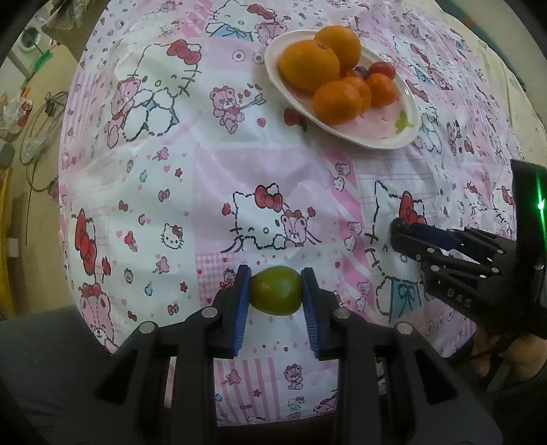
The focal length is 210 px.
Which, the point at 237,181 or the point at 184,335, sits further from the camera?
the point at 237,181

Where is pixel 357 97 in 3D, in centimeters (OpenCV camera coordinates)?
(7.3, -10.7, 15.2)

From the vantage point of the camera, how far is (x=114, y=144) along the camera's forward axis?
13.3 cm

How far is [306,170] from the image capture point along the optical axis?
17.7cm

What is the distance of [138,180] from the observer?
0.429 ft

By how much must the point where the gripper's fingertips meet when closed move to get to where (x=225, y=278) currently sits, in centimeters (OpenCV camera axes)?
(-3.5, 0.7, 1.3)

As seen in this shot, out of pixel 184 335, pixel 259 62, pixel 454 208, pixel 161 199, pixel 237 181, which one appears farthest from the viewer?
pixel 454 208

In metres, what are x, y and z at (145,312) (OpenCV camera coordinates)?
(-0.094, 0.067, 0.122)

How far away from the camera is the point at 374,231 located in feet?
0.597

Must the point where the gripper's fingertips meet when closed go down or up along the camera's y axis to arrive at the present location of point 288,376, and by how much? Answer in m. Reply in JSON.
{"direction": "down", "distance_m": 0.089}

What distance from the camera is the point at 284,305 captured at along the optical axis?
0.340ft

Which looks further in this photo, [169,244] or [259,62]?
[259,62]

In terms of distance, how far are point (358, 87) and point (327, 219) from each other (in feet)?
0.452

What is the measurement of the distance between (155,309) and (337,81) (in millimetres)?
237

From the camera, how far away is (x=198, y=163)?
0.149m

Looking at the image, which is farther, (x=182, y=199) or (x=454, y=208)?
(x=454, y=208)

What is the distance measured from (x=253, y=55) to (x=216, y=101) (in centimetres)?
8.2

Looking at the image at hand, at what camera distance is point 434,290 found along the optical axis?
103 millimetres

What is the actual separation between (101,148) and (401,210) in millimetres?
301

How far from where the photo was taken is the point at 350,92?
15.0cm

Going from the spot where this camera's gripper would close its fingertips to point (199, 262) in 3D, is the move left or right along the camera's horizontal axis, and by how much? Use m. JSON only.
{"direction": "left", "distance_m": 0.053}

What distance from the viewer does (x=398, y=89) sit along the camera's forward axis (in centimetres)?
20.9

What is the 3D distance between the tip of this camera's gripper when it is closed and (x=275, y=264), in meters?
0.026

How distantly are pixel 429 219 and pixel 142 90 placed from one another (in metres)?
0.333

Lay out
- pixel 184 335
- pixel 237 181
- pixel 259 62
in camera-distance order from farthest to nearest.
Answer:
pixel 259 62
pixel 237 181
pixel 184 335

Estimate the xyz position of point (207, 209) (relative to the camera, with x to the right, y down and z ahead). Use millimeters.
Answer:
(-49, -8, 146)

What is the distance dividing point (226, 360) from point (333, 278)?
0.108m
